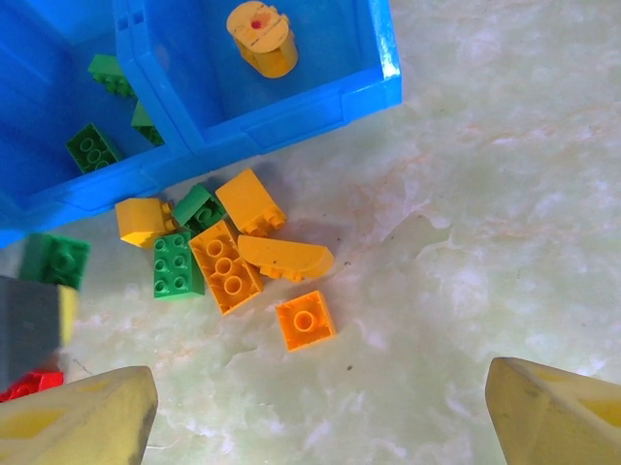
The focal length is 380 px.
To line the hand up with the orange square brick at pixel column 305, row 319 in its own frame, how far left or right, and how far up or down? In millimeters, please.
7 left and 86 down
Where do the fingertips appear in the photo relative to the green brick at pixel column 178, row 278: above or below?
below
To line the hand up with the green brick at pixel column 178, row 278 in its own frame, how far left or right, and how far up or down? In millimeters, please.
101 left and 73 down
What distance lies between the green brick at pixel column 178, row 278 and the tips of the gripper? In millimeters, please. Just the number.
208
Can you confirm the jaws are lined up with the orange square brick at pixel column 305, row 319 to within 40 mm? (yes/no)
no
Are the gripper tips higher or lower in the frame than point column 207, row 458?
higher
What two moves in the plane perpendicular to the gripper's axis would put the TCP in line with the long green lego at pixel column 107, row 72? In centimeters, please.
18.7 left and 6.3 up
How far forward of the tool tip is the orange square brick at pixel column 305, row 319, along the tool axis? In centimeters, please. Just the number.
13.6
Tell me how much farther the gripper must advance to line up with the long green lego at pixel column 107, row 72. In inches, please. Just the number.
11.7
